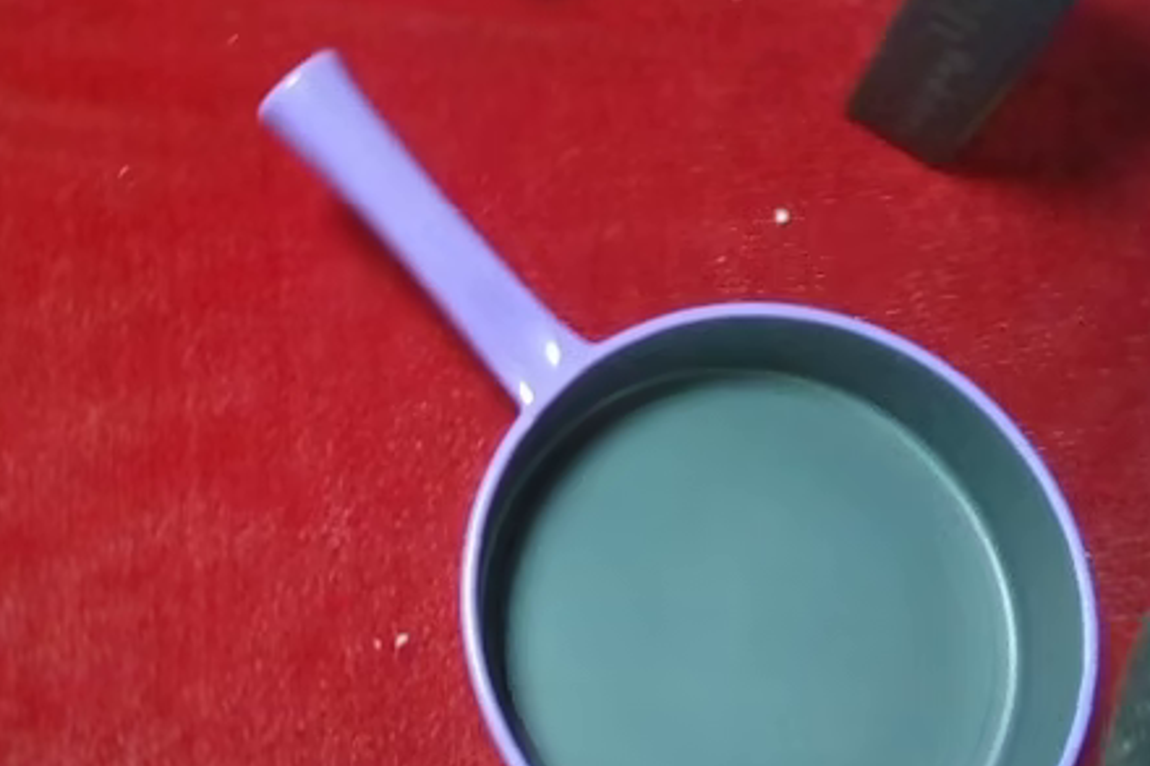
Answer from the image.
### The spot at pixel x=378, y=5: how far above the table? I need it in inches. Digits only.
0.0

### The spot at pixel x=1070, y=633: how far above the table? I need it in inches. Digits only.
1.0

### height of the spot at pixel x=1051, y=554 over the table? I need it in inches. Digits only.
0.9

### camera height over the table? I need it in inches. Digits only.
15.7

